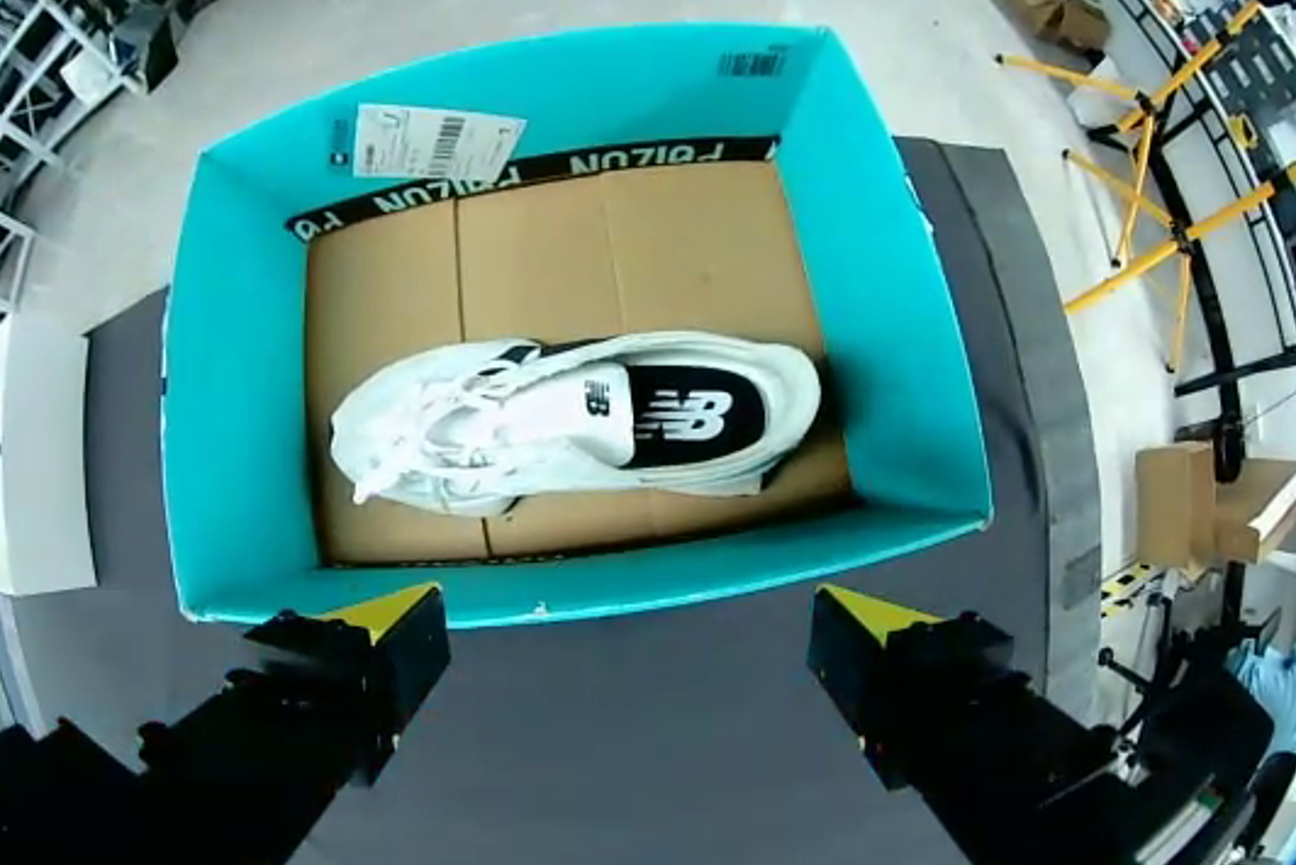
As the crow flies, the white shoe at [556, 422] to the white paper label at [425, 140] is 207 millimetres.
Width-wise, the white shoe comes in at 73 millimetres.
